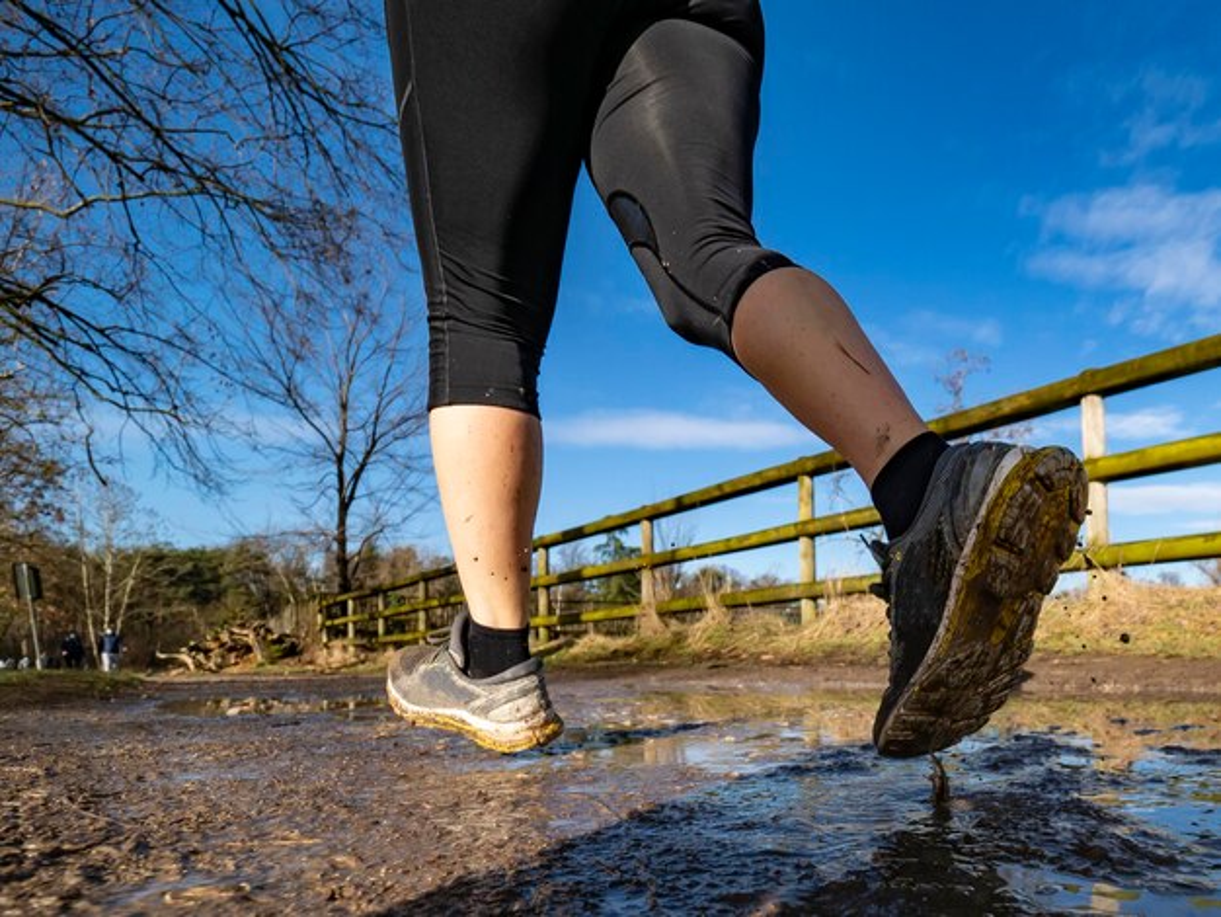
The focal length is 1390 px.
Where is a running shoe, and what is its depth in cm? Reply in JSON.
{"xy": [972, 588], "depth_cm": 106.6}
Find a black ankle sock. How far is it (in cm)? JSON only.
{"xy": [905, 482], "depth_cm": 110.0}
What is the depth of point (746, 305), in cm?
114.5
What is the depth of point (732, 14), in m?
1.289
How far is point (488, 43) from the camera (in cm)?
123.8
